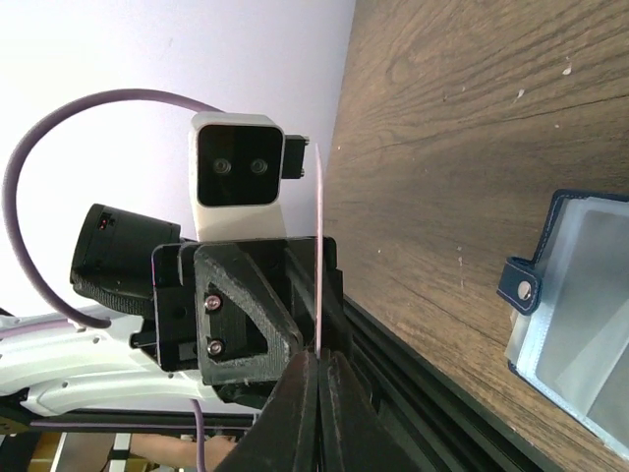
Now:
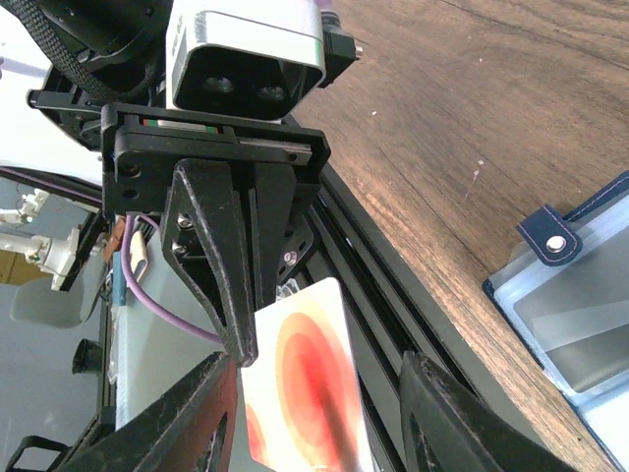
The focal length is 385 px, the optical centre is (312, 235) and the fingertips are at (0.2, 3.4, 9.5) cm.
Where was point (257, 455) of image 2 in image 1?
out of view
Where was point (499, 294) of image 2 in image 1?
[521, 367]
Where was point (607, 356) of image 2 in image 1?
out of view
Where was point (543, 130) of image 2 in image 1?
[487, 195]
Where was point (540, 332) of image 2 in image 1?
[569, 393]
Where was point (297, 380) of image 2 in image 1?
out of view
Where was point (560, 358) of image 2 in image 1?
[601, 415]
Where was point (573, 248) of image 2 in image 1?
[535, 286]
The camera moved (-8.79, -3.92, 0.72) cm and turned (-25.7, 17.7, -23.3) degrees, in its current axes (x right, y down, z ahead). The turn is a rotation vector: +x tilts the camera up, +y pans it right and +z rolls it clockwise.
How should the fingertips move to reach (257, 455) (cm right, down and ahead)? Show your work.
In image 1: out of view, so can't triangulate
Estimated depth ~ 14.2 cm
Right of the camera = (x - centre x) * depth / focal length = (257 - 312) * 14.2 / 385 = -2.0 cm
Down from the camera = (y - centre y) * depth / focal length = (455 - 235) * 14.2 / 385 = 8.1 cm
From the fingertips = (right, down, depth) - fingertips = (-2.0, 8.1, 14.2) - (0.2, 3.4, 9.5) = (-2.2, 4.7, 4.7) cm
Between the fingers? no
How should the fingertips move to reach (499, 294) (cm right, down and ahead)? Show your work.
In image 1: (521, 367)
Lens distortion: small
Corrected for the turn = (521, 367) rotated by (25.7, -17.7, 23.3) degrees = (353, 227)
Parallax in x = 353 - 499 = -146 px
Pixels from centre = 353 - 312 = 41 px
Depth = (focal length * move right - pixels from centre * move ahead) / parallax = (385 * (-8.79) - 41 * 0.72) / (-146) = (-3384.15 - 29.52) / (-146) = -3413.67 / (-146) = 23.4 cm
Right of the camera = (x - centre x) * depth / focal length = (499 - 312) * 23.4 / 385 = 11.4 cm
Down from the camera = (y - centre y) * depth / focal length = (294 - 235) * 23.4 / 385 = 3.6 cm
From the fingertips = (right, down, depth) - fingertips = (11.4, 3.6, 23.4) - (0.2, 3.4, 9.5) = (11.2, 0.2, 13.9) cm
Between the fingers? no
